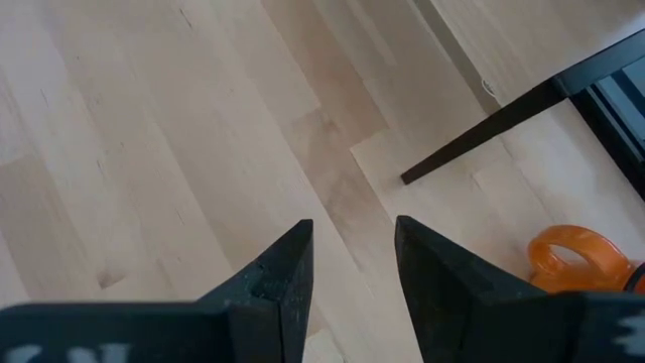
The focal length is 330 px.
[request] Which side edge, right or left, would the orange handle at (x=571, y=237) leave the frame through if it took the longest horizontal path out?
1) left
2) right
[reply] 1
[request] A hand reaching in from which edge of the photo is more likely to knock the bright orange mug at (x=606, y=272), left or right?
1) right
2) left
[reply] 1
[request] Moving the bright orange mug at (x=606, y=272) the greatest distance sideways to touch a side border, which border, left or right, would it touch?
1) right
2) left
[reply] 2
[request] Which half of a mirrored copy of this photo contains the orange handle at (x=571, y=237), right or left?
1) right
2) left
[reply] 2
